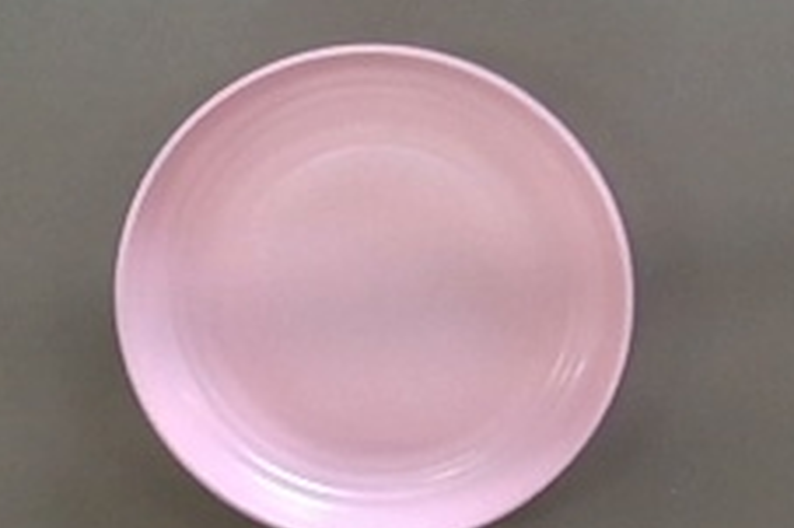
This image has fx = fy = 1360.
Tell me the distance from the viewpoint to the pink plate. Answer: 54 centimetres
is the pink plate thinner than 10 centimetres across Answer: no
